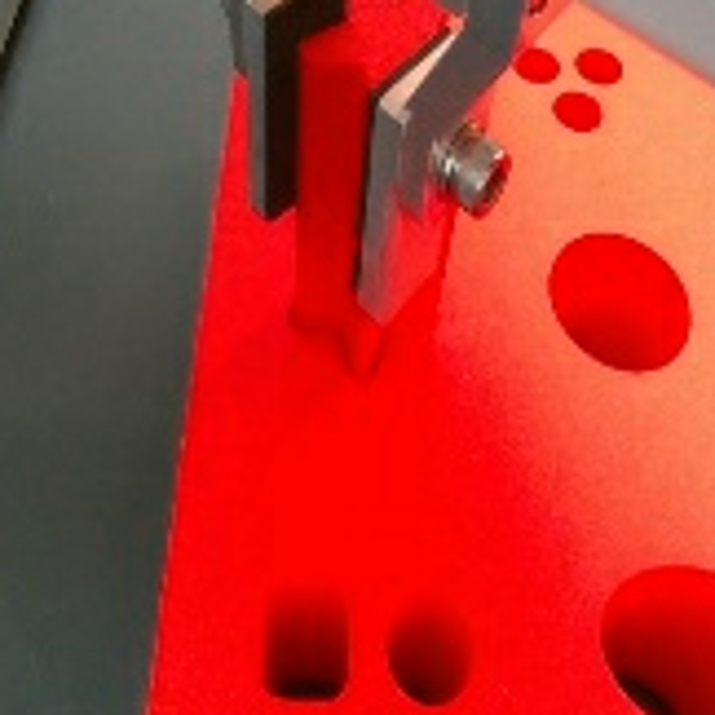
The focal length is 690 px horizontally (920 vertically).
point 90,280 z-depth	10 inches.
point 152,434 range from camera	9 inches.
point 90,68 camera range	12 inches.
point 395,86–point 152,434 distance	5 inches.
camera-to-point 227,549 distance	6 inches.
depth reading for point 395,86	5 inches.
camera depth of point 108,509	8 inches.
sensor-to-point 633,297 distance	8 inches.
